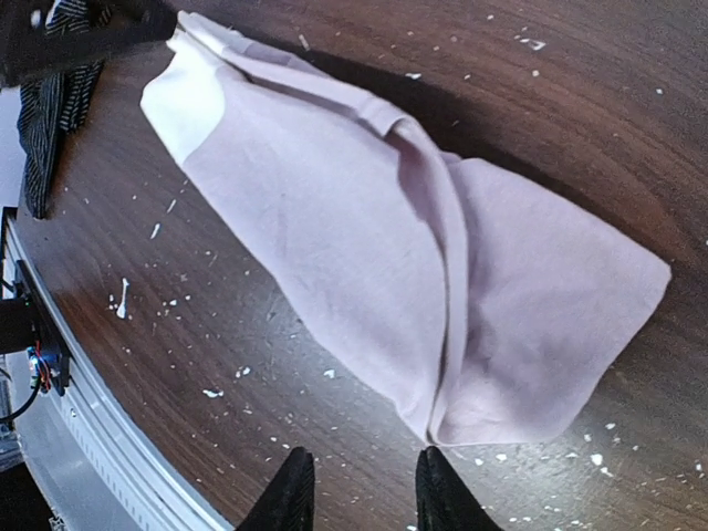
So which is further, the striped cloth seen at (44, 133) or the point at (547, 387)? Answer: The striped cloth seen at (44, 133), by depth.
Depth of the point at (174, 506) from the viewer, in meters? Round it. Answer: Around 0.23 meters.
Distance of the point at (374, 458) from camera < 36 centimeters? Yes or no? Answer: yes
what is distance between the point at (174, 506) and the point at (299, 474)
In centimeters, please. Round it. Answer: 25 centimeters
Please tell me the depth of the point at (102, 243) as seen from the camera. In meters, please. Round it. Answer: 0.24 meters from the camera.
